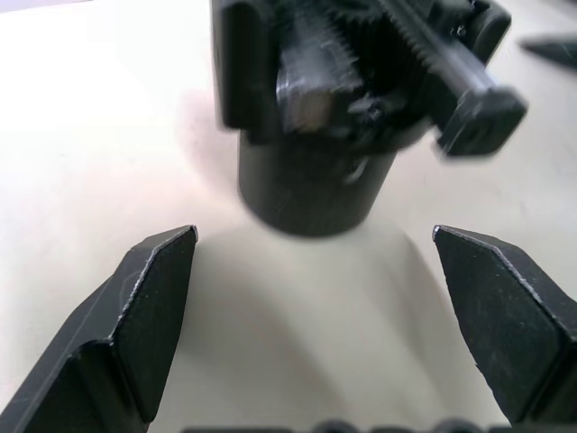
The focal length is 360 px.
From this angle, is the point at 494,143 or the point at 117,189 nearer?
the point at 494,143

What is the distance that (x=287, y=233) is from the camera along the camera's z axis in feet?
0.36

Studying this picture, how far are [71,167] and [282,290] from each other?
81 mm

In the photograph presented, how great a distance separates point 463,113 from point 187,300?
7.6 centimetres

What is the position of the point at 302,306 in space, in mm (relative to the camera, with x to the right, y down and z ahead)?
(4, 24, 96)

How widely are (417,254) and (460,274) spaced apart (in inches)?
0.93

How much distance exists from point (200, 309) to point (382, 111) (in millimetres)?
65

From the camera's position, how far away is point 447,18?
0.07 m

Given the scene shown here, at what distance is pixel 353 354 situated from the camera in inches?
3.56

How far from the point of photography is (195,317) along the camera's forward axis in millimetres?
91

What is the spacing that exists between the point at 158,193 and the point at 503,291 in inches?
3.82

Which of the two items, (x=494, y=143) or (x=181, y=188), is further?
(x=181, y=188)

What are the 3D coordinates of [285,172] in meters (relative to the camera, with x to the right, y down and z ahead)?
(-0.001, -0.011, 0.092)

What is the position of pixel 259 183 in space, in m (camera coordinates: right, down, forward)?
(-0.008, -0.009, 0.103)

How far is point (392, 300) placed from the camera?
0.10m

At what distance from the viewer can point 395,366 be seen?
0.294 feet

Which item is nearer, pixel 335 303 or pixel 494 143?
pixel 494 143

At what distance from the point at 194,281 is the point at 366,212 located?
5.5 cm

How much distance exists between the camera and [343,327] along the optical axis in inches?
3.70

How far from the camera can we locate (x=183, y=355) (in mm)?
84

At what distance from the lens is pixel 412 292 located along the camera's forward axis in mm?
102
